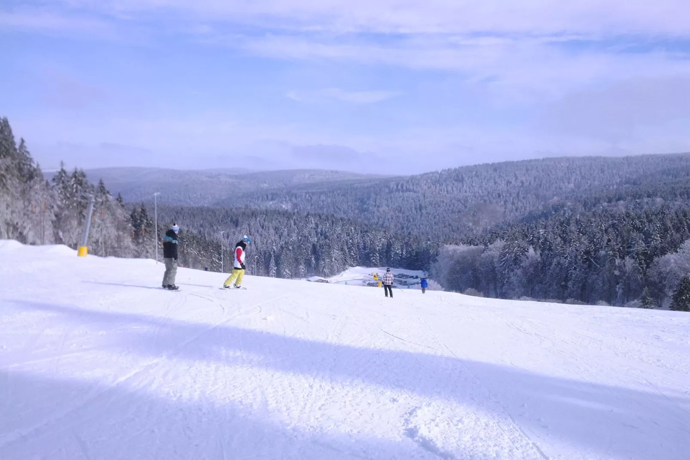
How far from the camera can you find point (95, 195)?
2297 inches

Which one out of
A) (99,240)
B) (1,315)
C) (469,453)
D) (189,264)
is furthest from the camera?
(189,264)

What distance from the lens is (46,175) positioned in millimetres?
60719

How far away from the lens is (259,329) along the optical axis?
969cm

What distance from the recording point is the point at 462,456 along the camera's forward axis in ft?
15.2

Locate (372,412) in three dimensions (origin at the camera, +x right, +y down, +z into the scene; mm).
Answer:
(312, 2054, 5664)

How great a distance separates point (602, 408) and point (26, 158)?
6425 centimetres

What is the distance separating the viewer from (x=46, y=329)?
855cm

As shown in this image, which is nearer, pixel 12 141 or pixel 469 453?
pixel 469 453

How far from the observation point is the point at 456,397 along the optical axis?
6402mm

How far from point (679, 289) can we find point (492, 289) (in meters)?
39.8

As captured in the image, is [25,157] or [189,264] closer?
[25,157]

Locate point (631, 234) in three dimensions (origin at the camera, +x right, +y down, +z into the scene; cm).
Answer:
(3435, 49, 6034)

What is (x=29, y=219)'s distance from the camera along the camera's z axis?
161 feet

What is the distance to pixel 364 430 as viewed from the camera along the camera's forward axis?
512 centimetres

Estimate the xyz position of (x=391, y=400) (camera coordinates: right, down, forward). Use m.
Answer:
(0.57, 2.07, 6.12)

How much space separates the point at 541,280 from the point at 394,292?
165 ft

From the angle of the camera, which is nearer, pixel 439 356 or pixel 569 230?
pixel 439 356

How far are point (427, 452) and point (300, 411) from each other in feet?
4.96

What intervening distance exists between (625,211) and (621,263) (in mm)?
26855

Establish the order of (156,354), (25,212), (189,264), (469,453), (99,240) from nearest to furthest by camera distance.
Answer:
(469,453), (156,354), (25,212), (99,240), (189,264)

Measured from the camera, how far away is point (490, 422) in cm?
557

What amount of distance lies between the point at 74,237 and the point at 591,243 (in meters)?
63.2
